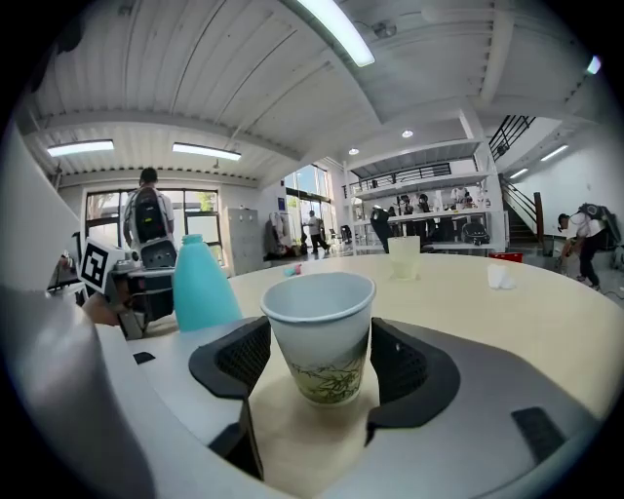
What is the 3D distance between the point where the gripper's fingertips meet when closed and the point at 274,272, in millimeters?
474

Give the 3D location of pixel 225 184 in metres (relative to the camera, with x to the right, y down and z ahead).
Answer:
(-2.590, -1.760, 3.539)

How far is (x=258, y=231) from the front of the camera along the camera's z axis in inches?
156.36

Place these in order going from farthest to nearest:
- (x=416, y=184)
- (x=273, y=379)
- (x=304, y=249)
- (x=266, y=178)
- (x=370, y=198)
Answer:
(x=304, y=249) > (x=266, y=178) > (x=370, y=198) > (x=416, y=184) > (x=273, y=379)

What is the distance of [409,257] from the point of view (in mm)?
304

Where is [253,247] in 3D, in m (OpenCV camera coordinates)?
(-1.760, -0.006, 3.839)

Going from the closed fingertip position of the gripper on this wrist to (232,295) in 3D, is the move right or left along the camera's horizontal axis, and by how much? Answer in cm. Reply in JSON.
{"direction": "left", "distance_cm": 9.4}

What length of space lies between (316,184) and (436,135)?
579.9 cm

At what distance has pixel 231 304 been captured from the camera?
0.149 m

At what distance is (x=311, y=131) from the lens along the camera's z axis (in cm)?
235.5

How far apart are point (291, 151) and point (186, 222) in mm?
3135

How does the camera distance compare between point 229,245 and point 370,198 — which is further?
point 229,245

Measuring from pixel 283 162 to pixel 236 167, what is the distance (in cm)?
121.9

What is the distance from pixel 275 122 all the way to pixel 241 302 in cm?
285.9

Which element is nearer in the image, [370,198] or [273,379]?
[273,379]

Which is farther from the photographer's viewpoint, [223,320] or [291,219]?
[291,219]

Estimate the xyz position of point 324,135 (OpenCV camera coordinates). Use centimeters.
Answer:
(12.4, -225.4, 254.9)

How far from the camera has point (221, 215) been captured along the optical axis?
136.94 inches

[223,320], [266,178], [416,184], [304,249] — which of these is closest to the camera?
[223,320]

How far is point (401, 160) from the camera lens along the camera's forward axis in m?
1.765

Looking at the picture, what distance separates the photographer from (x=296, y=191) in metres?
5.579

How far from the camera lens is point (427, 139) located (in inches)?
186.64

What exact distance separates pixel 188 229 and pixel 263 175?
2585 millimetres

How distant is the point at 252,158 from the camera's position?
9.750ft

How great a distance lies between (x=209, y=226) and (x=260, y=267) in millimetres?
1853

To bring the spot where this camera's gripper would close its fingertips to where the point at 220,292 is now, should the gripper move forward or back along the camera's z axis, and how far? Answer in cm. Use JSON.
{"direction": "forward", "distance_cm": 3.6}

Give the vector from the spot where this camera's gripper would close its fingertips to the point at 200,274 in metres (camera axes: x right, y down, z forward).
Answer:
(-0.120, -0.024, 0.025)
